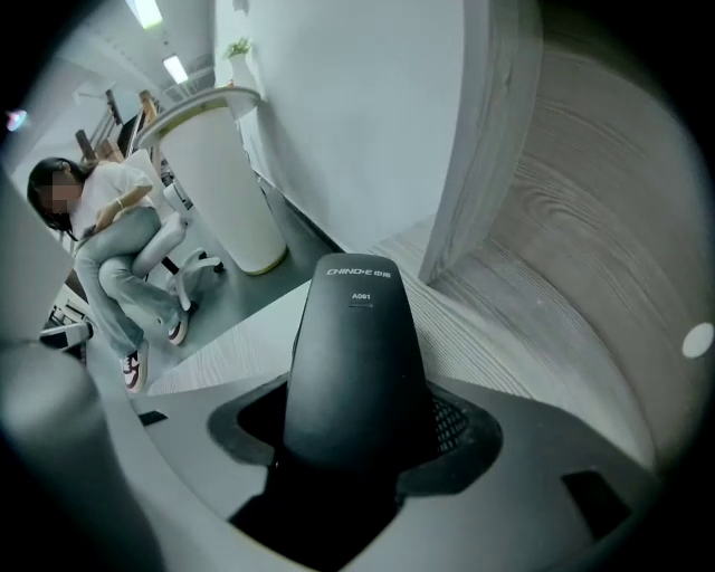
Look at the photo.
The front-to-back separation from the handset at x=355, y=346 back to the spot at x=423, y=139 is 111mm.
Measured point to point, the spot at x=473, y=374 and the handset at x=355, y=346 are 99mm apart.
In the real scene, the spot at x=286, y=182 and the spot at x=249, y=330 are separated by 1099mm, point to point.
